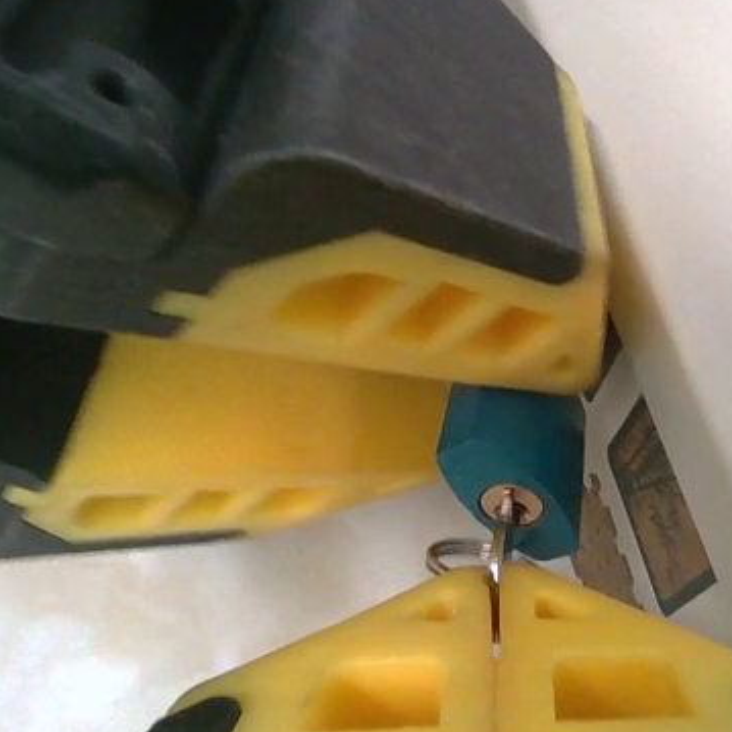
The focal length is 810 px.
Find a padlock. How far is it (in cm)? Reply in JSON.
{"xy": [516, 447], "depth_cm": 10.0}
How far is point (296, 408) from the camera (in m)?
0.107
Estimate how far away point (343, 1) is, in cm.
6.6
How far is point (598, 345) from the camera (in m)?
0.096
